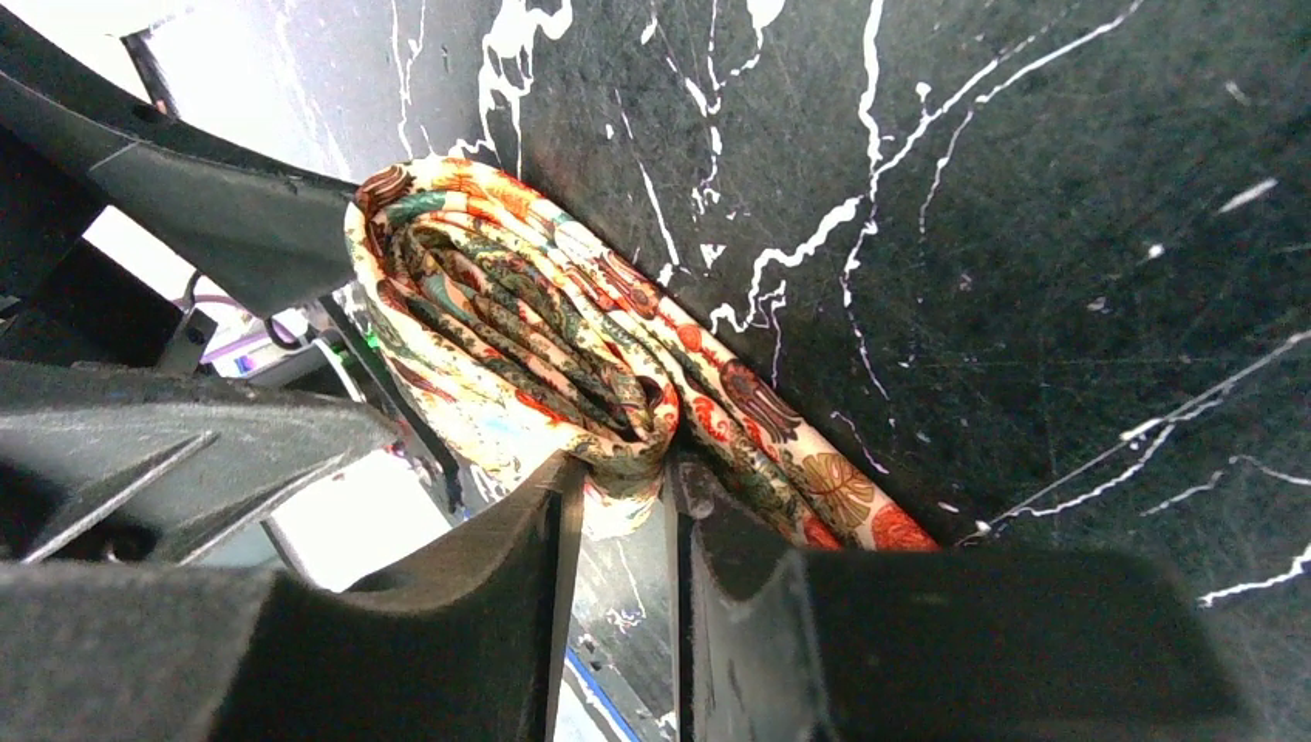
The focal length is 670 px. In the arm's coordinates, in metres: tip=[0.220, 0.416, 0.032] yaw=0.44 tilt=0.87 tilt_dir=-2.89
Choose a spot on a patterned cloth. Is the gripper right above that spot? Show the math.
Patterned cloth: at (548, 356)
Where the gripper would land: (621, 457)
Error right in the picture ≈ -0.024 m
Error up in the picture ≈ 0.015 m
Picture right, in the arm's axes = (cos(yaw), sin(yaw)) = (cos(0.44), sin(0.44)) = (0.905, 0.426)
Picture up, in the arm's axes = (-sin(yaw), cos(yaw)) = (-0.426, 0.905)
Move = error right * picture right + error up * picture up = -0.024 * (0.905, 0.426) + 0.015 * (-0.426, 0.905) = (-0.028, 0.003) m
Goal = tip + move = (0.220, 0.416) + (-0.028, 0.003) = (0.192, 0.419) m
Length of the move = sqrt((-0.028)^2 + 0.003^2) = 0.028 m
Lined up (within 0.02 m)? 0.028 >= 0.02, so no
